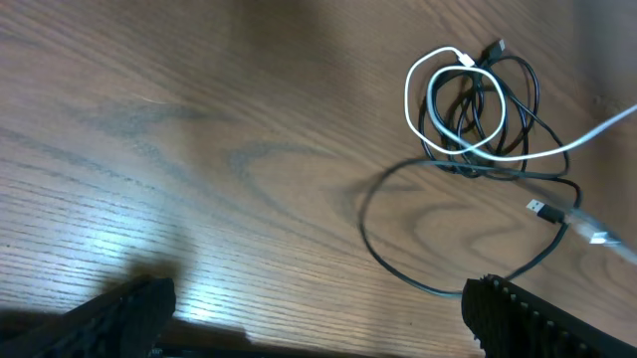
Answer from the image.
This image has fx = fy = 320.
In the comparison between the spot at pixel column 159, row 32 and the spot at pixel column 468, row 344, the closer to the camera is the spot at pixel column 159, row 32.
Along the camera's viewing axis, the spot at pixel column 529, row 128 is 43.0 cm out.
Of the spot at pixel column 413, row 300 and the spot at pixel column 562, row 23, the more distant from the viewpoint is the spot at pixel column 562, row 23.
Between the spot at pixel column 388, row 35 and the spot at pixel column 121, row 99, the more distant from the lens is the spot at pixel column 388, row 35.
